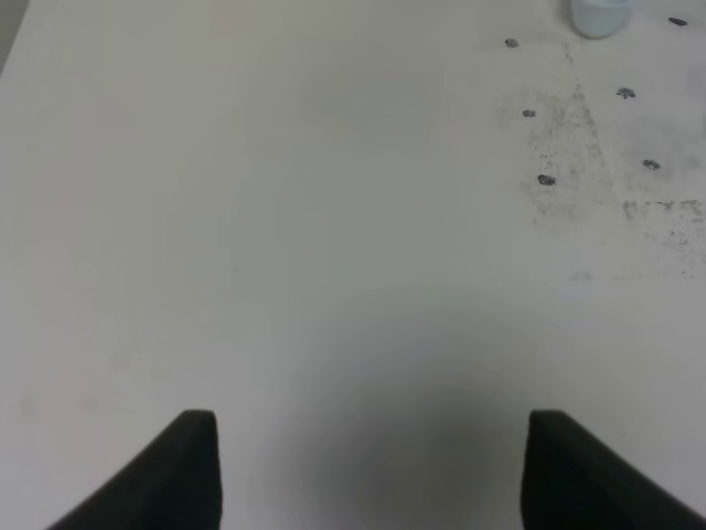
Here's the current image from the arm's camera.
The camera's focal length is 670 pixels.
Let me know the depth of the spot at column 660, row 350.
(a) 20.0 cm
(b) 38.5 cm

b

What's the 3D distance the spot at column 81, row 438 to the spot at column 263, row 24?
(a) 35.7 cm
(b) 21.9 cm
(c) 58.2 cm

a

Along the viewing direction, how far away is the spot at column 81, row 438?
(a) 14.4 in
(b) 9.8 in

a

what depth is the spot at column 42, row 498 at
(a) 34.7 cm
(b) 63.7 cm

a

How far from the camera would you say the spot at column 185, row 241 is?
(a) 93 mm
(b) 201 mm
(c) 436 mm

c

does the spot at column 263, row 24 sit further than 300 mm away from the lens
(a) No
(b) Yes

b

